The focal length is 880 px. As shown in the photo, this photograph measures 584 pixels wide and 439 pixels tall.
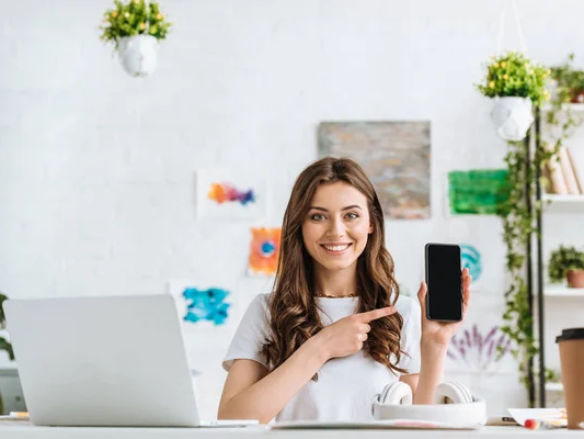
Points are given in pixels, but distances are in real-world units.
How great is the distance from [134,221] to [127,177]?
7.6 inches

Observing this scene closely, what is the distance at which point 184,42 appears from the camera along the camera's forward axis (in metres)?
3.88

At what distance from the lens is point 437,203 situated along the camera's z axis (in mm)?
3735

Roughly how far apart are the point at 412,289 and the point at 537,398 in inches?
26.4

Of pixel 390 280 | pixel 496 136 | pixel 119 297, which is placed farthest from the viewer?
pixel 496 136

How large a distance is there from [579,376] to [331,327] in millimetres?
571

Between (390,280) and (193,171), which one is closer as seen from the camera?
(390,280)

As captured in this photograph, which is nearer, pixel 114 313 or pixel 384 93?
pixel 114 313

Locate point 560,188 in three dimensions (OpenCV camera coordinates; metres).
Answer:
(1.09, -0.13, 3.58)

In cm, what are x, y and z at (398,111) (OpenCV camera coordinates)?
(46, -46, 379)

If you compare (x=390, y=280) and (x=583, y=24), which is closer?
(x=390, y=280)

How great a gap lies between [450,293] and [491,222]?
236cm

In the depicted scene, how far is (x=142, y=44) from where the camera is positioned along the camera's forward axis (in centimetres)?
330

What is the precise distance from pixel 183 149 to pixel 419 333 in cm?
201

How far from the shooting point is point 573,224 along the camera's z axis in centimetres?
375

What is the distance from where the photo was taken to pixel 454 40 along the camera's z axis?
151 inches

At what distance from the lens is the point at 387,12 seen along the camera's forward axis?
3.85 m

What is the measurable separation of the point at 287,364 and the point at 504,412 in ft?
7.40

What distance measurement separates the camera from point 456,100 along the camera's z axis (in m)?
3.79

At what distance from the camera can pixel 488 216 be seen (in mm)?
3731

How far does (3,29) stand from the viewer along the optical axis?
3900mm

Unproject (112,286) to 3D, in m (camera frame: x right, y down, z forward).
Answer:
(-0.77, 0.29, 3.78)

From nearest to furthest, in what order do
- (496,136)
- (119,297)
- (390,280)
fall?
(119,297)
(390,280)
(496,136)
